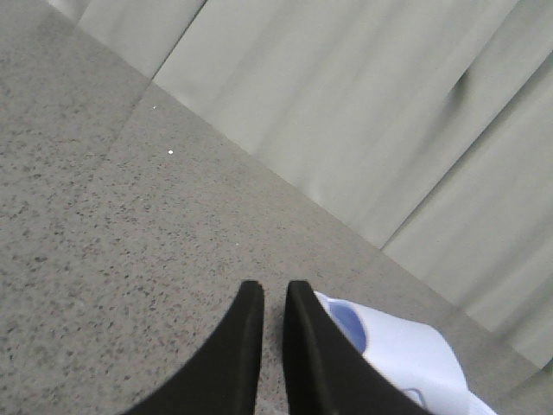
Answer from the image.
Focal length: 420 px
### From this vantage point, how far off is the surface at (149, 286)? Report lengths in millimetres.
256

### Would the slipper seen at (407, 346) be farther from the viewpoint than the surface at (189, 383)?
Yes

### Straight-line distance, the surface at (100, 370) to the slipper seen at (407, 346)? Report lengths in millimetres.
202

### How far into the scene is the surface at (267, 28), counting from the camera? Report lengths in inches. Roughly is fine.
23

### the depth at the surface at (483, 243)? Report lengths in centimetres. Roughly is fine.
68

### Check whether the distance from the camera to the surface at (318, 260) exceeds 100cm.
No

